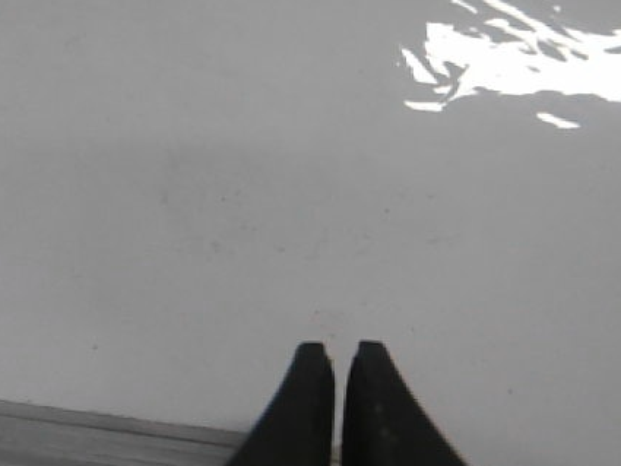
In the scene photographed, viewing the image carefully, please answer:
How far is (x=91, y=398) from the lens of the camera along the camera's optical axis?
0.525ft

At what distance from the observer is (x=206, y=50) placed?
172mm

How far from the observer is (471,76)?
16.6cm

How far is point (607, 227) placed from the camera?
16.0 cm

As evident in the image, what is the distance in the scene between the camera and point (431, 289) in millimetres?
159

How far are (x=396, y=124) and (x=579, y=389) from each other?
0.230ft

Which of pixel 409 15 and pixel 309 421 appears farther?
pixel 409 15

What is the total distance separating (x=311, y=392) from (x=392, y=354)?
65mm

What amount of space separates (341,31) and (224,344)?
0.254 feet

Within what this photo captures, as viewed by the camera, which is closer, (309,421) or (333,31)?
(309,421)

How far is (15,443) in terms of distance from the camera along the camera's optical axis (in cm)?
16.0

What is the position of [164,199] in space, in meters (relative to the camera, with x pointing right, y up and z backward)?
(-0.033, 0.008, -0.167)

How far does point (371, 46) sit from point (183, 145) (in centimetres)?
5.0

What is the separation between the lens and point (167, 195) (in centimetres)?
16.7

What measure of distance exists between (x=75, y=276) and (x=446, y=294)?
82 millimetres

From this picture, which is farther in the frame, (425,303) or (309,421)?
(425,303)

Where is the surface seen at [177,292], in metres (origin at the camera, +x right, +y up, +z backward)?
(-0.029, -0.013, -0.162)

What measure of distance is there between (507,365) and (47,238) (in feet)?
0.347

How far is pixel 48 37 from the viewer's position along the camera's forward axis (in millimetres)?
176

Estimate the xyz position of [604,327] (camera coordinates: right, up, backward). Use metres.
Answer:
(0.064, -0.021, -0.156)

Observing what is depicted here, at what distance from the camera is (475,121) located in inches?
6.47
